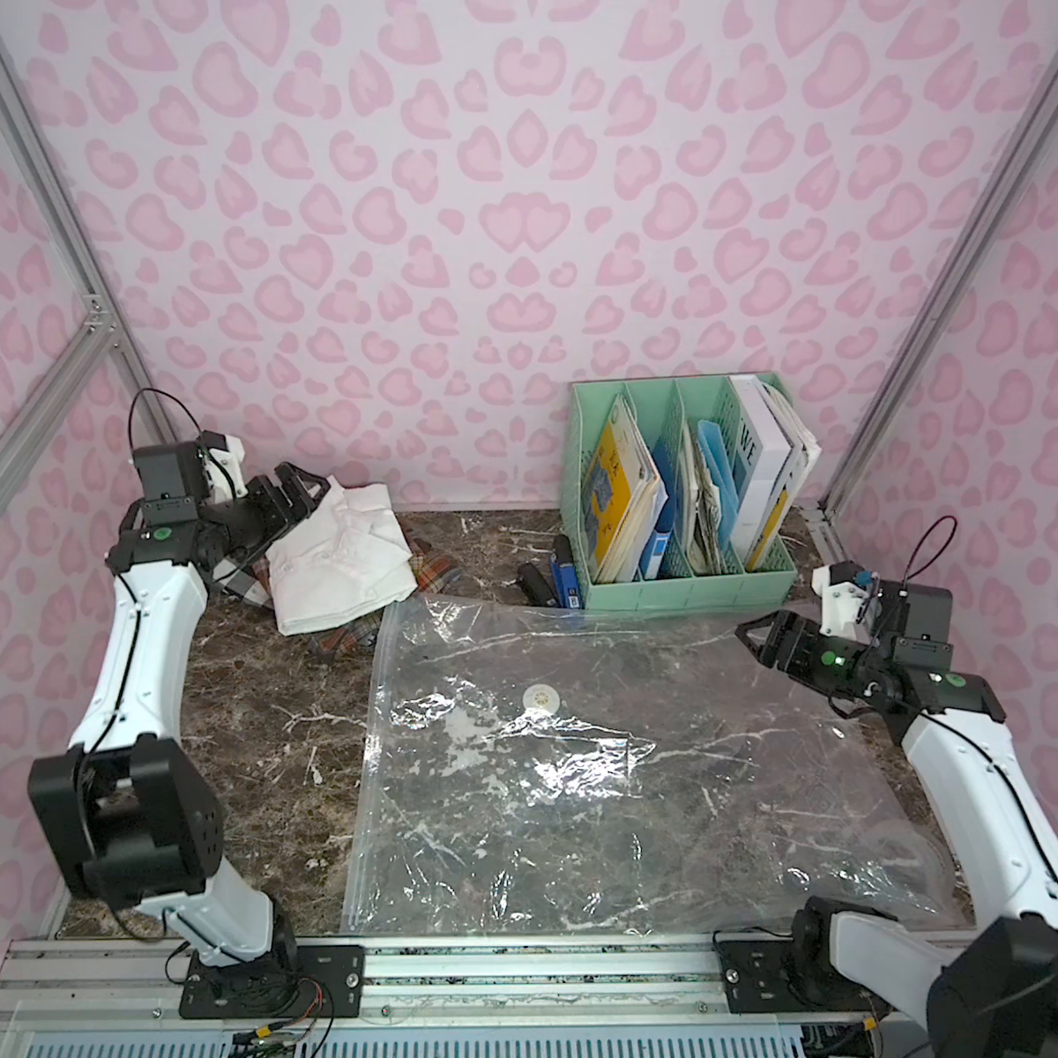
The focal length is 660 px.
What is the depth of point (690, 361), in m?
1.05
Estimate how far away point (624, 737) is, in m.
0.90
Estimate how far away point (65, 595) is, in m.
0.90
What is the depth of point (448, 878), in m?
0.82
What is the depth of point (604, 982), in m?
0.76
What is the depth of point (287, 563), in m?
1.04
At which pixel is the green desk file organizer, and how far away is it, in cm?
(668, 487), 90.3 cm
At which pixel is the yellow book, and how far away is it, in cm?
(624, 492), 96.6 cm
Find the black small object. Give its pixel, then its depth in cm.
(532, 584), 109.5 cm
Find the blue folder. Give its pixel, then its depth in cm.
(667, 463), 105.7 cm
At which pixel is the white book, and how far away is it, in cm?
(775, 452), 94.6 cm
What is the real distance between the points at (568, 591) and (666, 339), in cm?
42.0
